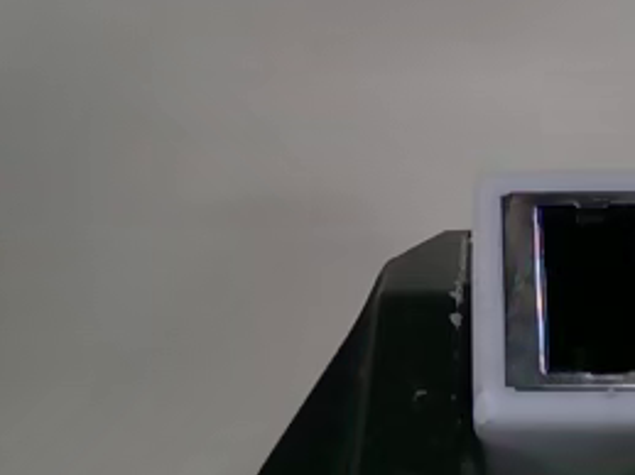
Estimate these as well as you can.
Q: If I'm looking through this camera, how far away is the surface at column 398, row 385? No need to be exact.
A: I'd say 7 cm.
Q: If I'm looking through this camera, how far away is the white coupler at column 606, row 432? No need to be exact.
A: I'd say 6 cm.
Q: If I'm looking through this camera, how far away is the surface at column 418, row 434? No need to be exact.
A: I'd say 7 cm.
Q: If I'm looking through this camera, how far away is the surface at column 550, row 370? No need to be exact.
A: I'd say 7 cm.
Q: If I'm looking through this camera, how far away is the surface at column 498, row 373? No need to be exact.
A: I'd say 7 cm.
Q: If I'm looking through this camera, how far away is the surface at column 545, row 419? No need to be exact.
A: I'd say 6 cm.
